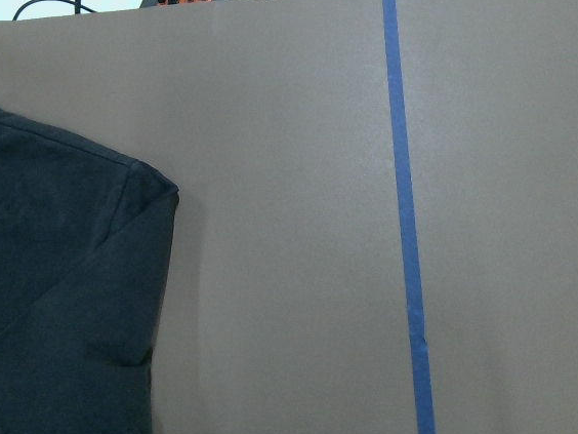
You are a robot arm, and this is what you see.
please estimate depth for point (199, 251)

approximately 32.0 cm

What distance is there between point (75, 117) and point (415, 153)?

approximately 25.6 cm

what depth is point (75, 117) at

approximately 36.3 cm

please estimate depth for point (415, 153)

approximately 32.6 cm

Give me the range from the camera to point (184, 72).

approximately 36.5 cm

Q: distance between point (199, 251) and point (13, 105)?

approximately 20.0 cm

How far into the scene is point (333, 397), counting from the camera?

approximately 28.3 cm

